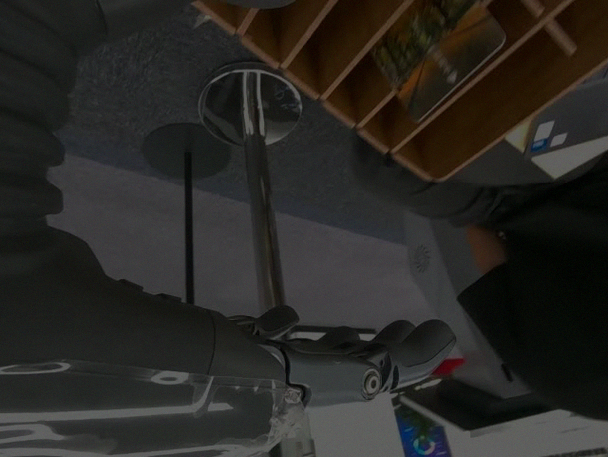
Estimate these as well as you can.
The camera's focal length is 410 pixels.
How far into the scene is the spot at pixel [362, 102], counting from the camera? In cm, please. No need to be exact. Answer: 19
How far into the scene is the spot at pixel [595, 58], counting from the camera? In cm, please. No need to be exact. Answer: 15
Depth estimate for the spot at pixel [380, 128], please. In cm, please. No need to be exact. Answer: 20
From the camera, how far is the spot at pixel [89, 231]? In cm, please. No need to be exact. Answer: 158
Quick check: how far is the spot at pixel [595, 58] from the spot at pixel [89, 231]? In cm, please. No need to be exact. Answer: 170
